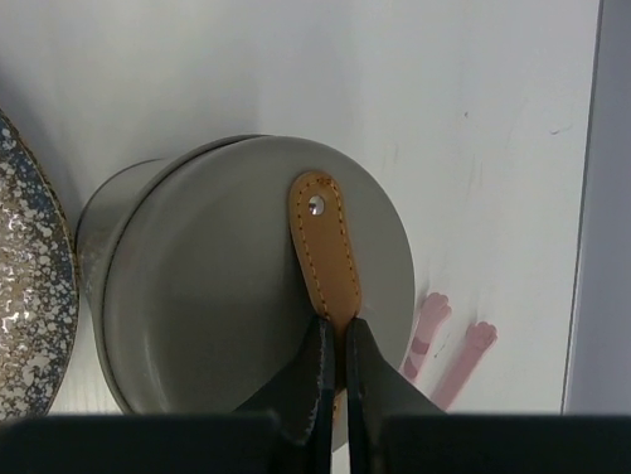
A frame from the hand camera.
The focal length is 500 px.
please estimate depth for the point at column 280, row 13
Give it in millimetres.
The depth is 310 millimetres.
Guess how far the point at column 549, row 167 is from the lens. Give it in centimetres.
I'd estimate 44.3 centimetres.
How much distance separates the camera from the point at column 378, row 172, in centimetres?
Roughly 35.6 centimetres from the viewpoint.
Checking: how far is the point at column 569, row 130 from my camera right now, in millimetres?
Somewhere near 452 millimetres.
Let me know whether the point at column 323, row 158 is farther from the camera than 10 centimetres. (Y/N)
Y.
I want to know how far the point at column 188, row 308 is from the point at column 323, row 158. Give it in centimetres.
5.9 centimetres or so.
